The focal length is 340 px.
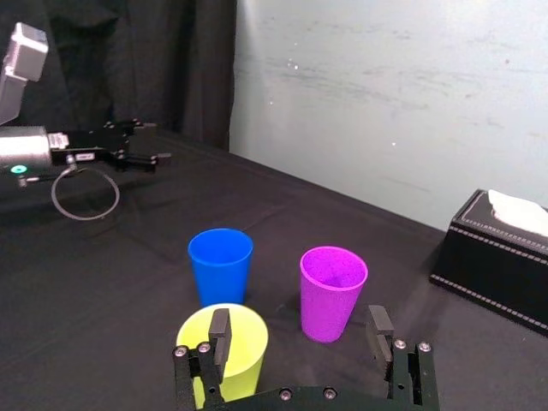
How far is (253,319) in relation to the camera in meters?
0.263

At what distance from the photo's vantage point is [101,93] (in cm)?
85.9

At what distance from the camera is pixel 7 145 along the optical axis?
0.393 meters

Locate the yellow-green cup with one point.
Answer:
(234, 348)

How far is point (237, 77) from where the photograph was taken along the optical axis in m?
1.082

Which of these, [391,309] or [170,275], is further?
[170,275]

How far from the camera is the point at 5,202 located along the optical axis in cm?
54.2

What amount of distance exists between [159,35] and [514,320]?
942mm

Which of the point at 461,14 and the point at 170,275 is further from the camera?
the point at 461,14

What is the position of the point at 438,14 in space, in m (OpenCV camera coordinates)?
(0.325, -0.396, 0.672)

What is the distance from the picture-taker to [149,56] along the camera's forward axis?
0.877 m

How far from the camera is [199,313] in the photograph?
258mm

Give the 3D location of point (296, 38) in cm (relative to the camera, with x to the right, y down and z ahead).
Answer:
(5.2, -46.1, 89.9)

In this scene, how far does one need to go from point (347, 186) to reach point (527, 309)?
2.016ft

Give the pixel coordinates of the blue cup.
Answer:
[220, 264]

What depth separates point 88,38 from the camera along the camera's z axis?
2.576 ft

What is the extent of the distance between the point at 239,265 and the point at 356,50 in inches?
27.18

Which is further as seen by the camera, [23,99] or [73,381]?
[23,99]

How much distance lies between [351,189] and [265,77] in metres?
0.423
